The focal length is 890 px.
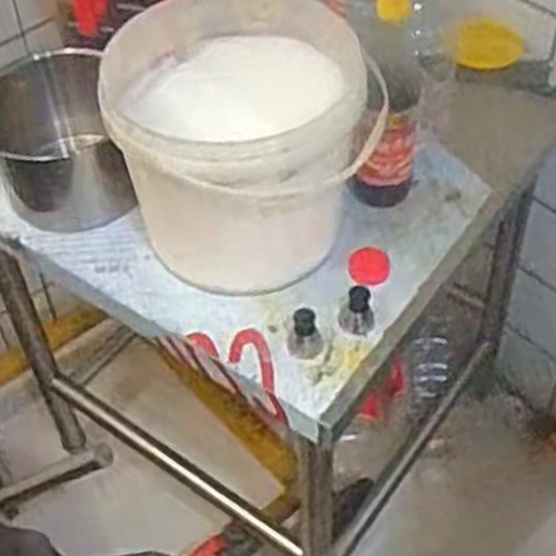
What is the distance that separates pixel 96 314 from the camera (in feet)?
5.432

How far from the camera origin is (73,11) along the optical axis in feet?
3.666

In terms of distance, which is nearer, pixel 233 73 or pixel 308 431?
pixel 308 431

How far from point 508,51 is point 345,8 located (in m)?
0.310

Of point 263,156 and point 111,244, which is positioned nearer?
point 263,156

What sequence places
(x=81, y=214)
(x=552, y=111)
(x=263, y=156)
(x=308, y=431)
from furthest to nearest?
(x=552, y=111) > (x=81, y=214) > (x=308, y=431) > (x=263, y=156)

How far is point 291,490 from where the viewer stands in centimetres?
139.8

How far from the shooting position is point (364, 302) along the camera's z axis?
0.852m

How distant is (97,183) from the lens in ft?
3.314

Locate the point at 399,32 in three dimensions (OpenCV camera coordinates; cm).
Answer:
(12.5, -25.5, 90.7)

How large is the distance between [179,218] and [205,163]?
9.1 cm

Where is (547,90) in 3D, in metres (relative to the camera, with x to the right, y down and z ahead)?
(0.345, -0.241, 1.129)

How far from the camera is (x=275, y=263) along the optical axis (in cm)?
87.1

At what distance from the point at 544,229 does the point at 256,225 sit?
659 mm

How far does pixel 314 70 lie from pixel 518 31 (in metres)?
0.325

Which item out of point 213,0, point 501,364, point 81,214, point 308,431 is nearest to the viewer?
point 308,431

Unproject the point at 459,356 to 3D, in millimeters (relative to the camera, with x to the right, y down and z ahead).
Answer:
(318, 135, 1567)

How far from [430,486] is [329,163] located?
3.023ft

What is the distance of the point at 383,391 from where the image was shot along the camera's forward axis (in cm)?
153.8

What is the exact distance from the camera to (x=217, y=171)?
0.751 metres

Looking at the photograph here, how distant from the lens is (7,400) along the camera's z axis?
1694 millimetres

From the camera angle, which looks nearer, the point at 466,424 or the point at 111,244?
the point at 111,244

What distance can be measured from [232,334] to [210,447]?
83.3cm
